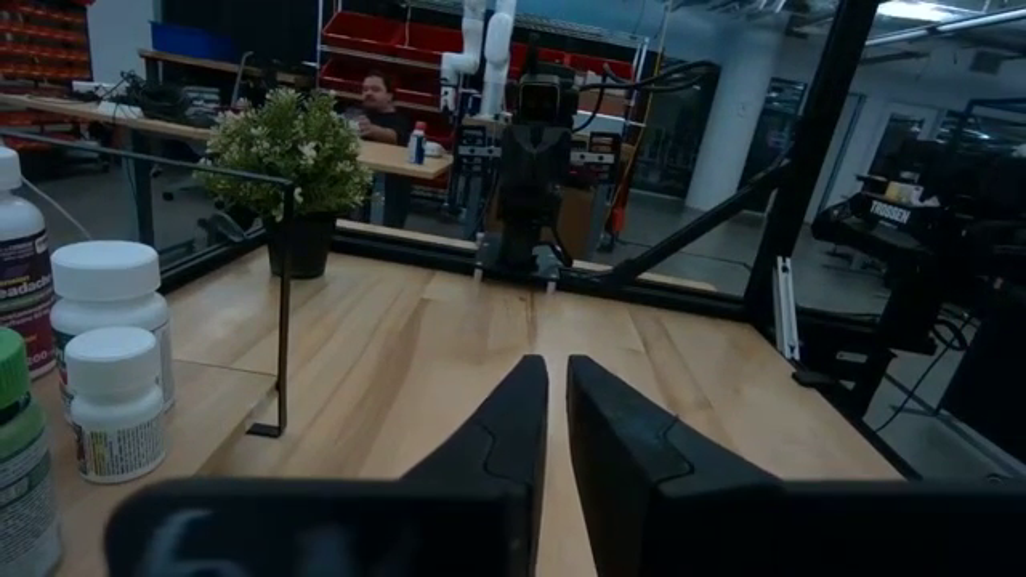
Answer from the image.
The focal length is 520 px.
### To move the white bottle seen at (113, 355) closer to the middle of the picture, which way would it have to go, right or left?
Right

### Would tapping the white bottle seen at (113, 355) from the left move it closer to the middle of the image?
Yes

